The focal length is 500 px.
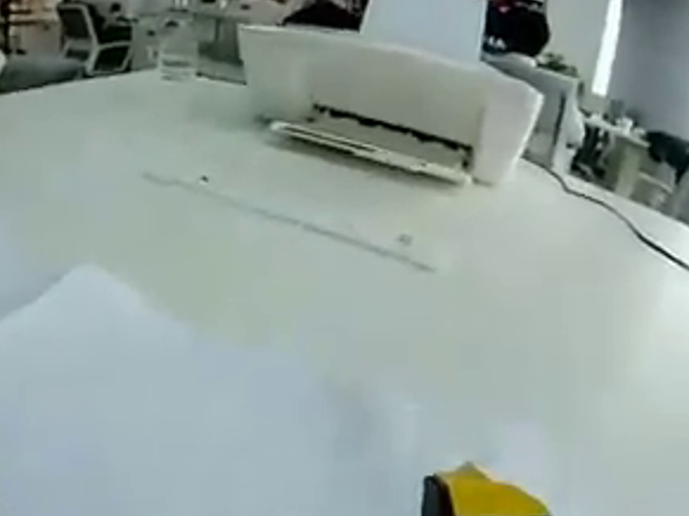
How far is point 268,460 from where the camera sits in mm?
193

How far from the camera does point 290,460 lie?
7.69 inches

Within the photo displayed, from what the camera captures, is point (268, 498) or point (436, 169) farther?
point (436, 169)

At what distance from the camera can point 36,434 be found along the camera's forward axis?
0.166m

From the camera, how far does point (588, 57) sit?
463.2 centimetres

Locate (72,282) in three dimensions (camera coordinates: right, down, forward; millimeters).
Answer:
(-162, 15, 267)

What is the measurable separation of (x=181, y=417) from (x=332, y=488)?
0.072 metres

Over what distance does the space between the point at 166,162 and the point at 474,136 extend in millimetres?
403

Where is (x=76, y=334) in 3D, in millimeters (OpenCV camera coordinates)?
(-136, 41, 228)

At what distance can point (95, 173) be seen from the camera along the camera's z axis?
1.399 ft

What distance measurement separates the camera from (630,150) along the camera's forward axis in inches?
113.57

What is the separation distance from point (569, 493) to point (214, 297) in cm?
22.9

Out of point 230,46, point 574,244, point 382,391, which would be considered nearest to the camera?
point 382,391

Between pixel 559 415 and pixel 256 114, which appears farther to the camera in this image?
pixel 256 114

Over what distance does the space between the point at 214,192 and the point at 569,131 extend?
1.870 metres

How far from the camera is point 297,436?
0.208 meters

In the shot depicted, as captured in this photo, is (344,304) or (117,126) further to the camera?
(117,126)

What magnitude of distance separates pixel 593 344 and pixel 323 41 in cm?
49.7

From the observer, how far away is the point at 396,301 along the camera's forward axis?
33.5 cm

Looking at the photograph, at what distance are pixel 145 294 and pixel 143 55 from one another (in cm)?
352.0

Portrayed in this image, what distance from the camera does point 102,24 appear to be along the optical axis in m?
3.126

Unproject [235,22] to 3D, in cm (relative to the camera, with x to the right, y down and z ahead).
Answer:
(-49.8, -120.4, 230.0)

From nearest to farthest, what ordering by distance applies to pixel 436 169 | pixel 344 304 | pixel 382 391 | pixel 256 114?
pixel 382 391 < pixel 344 304 < pixel 436 169 < pixel 256 114
